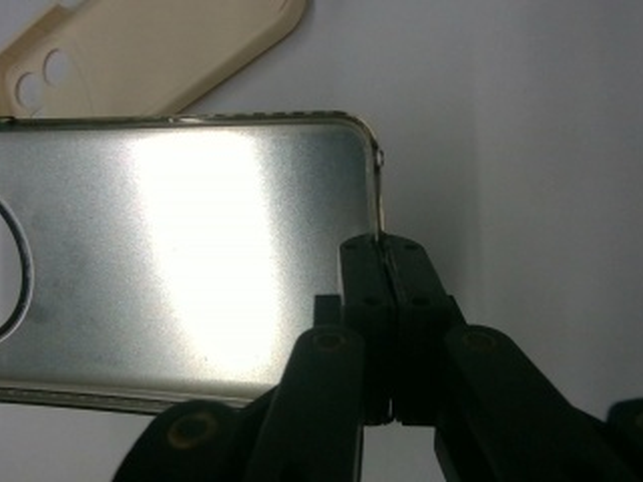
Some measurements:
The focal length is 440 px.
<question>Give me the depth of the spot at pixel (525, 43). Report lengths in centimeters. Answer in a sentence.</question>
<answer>It's roughly 14.6 centimetres from the lens.</answer>
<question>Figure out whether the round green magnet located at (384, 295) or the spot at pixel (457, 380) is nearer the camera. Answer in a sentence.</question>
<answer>I can't answer that: there isn't a round green magnet in the photo.</answer>
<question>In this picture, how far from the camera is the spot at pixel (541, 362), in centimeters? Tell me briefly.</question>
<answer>Depth: 14.2 centimetres.</answer>
